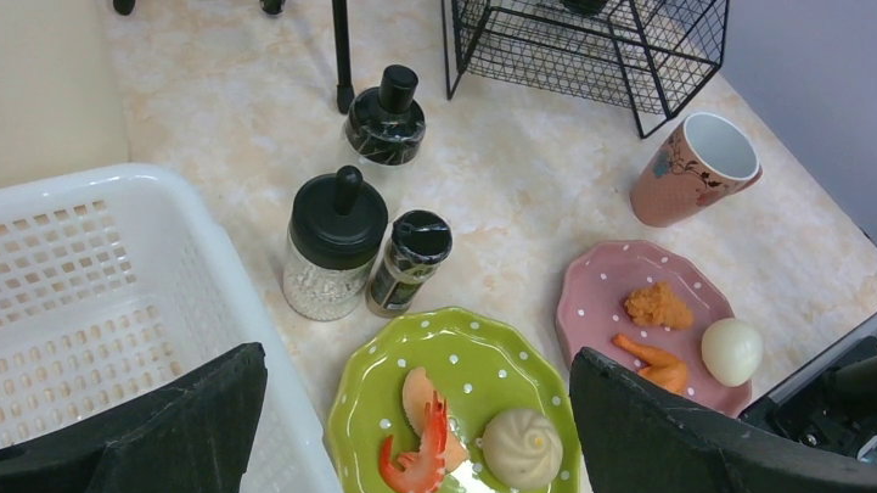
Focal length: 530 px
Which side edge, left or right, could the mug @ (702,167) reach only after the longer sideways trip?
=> Left.
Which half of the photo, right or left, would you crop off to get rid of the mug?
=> Right.
